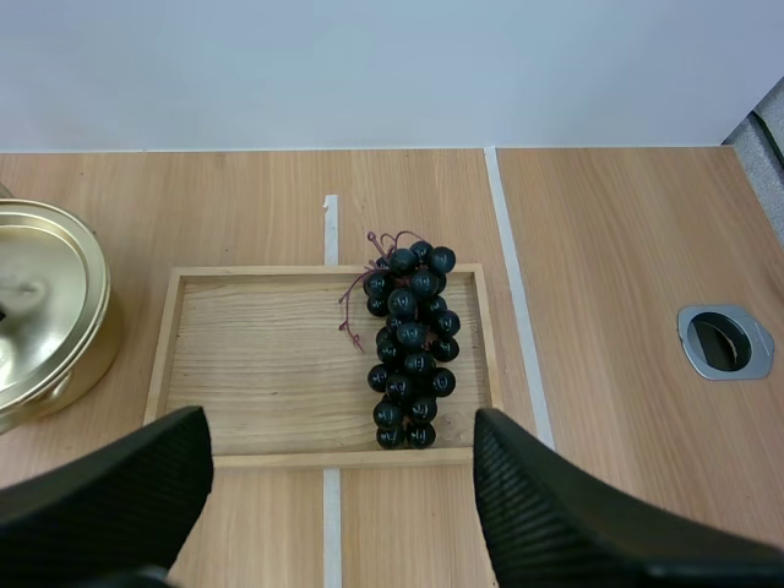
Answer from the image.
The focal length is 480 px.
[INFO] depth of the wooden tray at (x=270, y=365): 37 centimetres
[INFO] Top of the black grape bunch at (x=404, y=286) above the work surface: 7 centimetres
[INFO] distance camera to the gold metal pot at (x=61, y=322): 32 centimetres
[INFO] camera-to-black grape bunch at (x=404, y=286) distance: 35 centimetres
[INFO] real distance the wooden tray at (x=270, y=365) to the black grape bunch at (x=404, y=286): 12 centimetres
